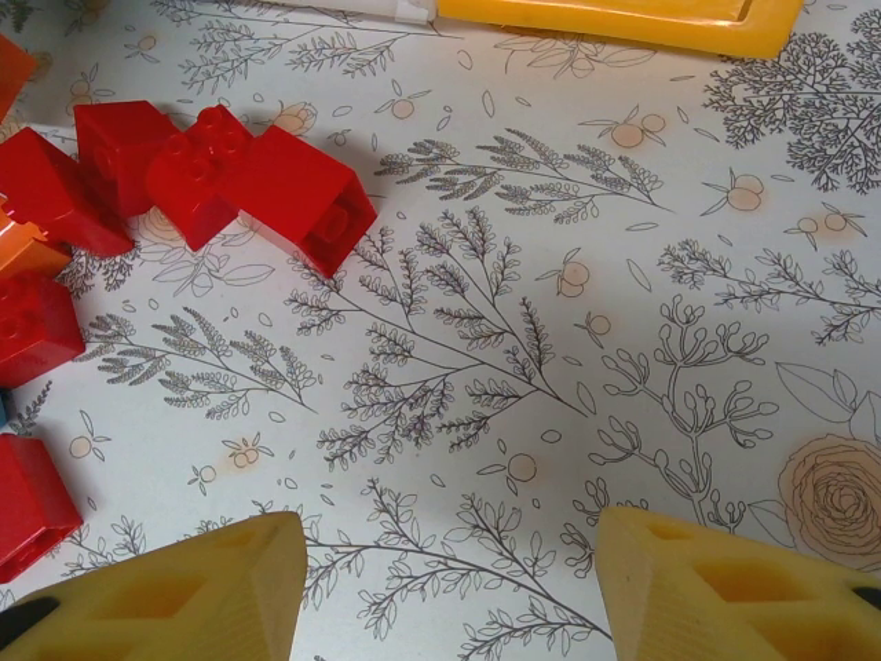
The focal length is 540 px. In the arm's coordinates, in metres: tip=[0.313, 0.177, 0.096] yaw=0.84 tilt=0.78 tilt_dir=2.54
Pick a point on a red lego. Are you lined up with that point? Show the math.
Red lego: at (41, 338)
Spot straight below the gripper: (484, 525)
Error right in the picture ≈ -0.153 m
Error up in the picture ≈ 0.066 m
Picture right, in the arm's axes = (cos(yaw), sin(yaw)) = (cos(0.84), sin(0.84)) = (0.667, 0.745)
Picture up, in the arm's axes = (-sin(yaw), cos(yaw)) = (-0.745, 0.667)
Move = error right × picture right + error up × picture up = -0.153 × (0.667, 0.745) + 0.066 × (-0.745, 0.667) = (-0.151, -0.070) m
Goal = tip + move = (0.313, 0.177) + (-0.151, -0.070) = (0.162, 0.107) m
Length of the move = √((-0.151)² + (-0.070)²) = 0.166 m
Lined up (within 0.02 m)? 0.166 ≥ 0.02, so no
